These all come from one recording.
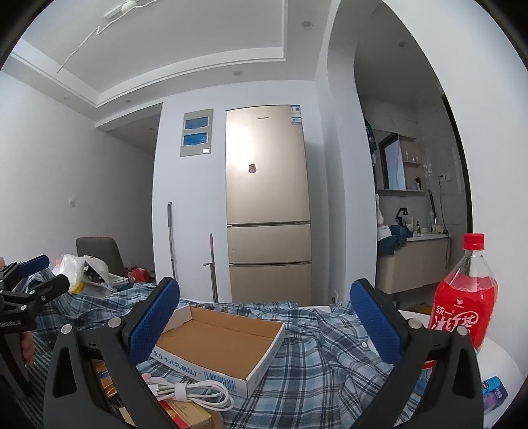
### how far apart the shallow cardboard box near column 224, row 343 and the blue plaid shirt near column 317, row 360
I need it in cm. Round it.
~18 cm

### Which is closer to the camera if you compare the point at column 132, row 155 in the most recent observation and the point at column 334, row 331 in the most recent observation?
The point at column 334, row 331 in the most recent observation

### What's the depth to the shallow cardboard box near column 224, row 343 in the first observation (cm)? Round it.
~34 cm

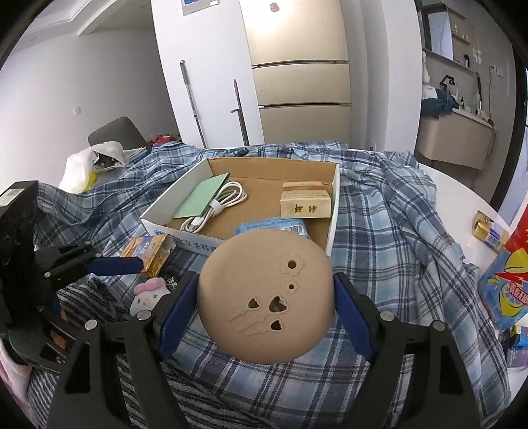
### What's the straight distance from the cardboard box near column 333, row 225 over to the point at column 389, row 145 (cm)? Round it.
~125 cm

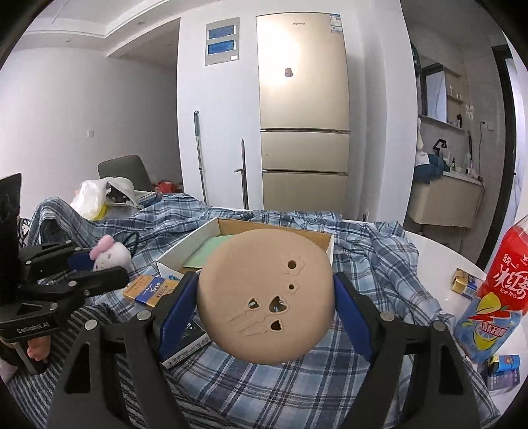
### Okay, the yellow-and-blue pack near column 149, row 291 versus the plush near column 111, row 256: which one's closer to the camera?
The plush

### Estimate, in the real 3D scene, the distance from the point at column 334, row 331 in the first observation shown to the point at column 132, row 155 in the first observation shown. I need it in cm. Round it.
~377 cm

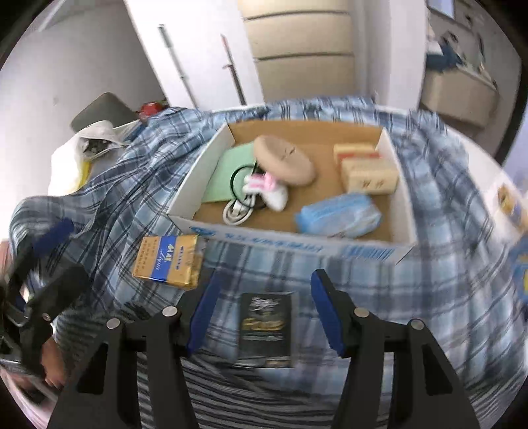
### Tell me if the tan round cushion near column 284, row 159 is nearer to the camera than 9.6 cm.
No

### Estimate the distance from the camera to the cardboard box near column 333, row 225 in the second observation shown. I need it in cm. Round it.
~19 cm

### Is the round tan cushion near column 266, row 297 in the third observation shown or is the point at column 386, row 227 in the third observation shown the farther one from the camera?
The point at column 386, row 227 in the third observation shown

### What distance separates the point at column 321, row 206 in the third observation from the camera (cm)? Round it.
~122 cm

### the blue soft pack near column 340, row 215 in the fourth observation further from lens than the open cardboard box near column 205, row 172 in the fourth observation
No

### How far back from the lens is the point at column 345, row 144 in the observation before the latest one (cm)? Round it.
~104 cm

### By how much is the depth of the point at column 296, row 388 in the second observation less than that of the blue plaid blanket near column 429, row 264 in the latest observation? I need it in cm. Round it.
4 cm

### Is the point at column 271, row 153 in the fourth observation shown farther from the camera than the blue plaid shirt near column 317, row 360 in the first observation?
No

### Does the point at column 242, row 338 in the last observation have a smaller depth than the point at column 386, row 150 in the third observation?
Yes

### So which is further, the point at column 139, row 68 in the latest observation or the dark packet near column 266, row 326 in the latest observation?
The point at column 139, row 68 in the latest observation

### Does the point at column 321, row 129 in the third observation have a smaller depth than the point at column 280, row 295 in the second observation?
No

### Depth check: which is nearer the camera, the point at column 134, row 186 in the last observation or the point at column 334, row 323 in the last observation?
The point at column 334, row 323 in the last observation

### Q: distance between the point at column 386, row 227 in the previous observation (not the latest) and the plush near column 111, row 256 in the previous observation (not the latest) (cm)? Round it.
~52 cm

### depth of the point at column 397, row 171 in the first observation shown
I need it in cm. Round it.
~170 cm

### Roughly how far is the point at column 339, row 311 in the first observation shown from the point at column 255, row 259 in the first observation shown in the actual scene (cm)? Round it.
~86 cm

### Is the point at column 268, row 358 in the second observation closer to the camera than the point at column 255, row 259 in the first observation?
Yes

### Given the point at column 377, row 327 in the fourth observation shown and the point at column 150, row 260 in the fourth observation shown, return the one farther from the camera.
The point at column 150, row 260 in the fourth observation shown

